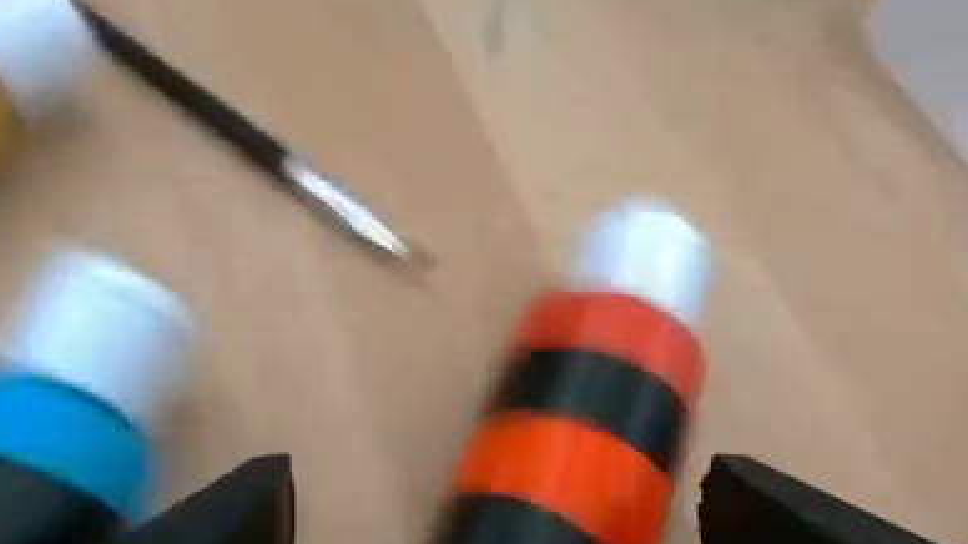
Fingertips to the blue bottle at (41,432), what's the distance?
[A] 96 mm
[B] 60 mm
[B]
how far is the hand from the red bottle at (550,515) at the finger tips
10 mm
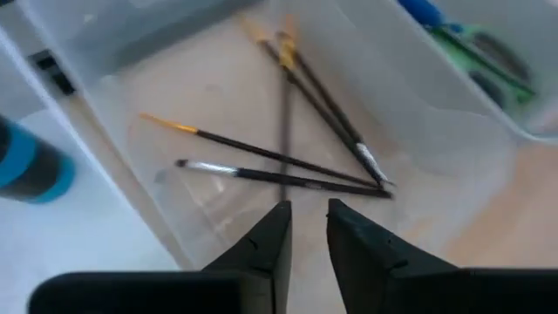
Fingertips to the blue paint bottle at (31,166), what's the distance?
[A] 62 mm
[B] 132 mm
[B]
